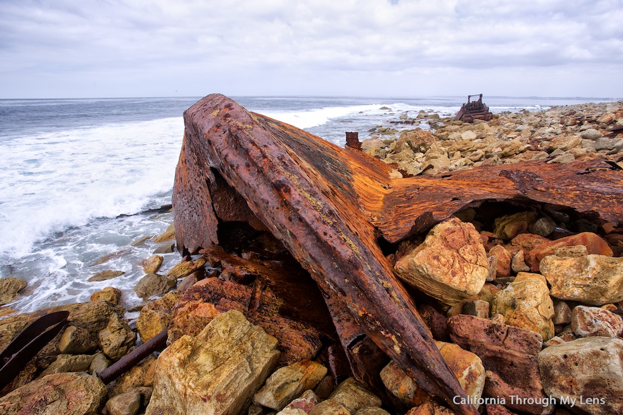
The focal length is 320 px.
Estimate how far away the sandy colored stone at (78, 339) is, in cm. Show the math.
Opposite edges: (58, 345), (98, 345)
Actual size ≈ 33.3 cm
Size in pixels = 98 - 58 = 40 px
Depth = focal length · actual size / size in pixels = 320 · 33.3 / 40 = 266.4 cm
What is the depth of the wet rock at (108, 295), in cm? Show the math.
Opposite edges: (92, 294), (120, 299)
Actual size ≈ 31.9 cm
Size in pixels = √((120 - 92)² + (299 - 294)²) = 28 px
Depth = focal length · actual size / size in pixels = 320 · 31.9 / 28 = 364.6 cm
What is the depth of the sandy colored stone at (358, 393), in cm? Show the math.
Opposite edges: (343, 381), (380, 406)
Actual size ≈ 24.8 cm
Size in pixels = √((380 - 343)² + (406 - 381)²) = 45 px
Depth = focal length · actual size / size in pixels = 320 · 24.8 / 45 = 176.4 cm
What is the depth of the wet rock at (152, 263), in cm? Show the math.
Opposite edges: (142, 263), (162, 263)
Actual size ≈ 27.0 cm
Size in pixels = 162 - 142 = 20 px
Depth = focal length · actual size / size in pixels = 320 · 27.0 / 20 = 432.0 cm
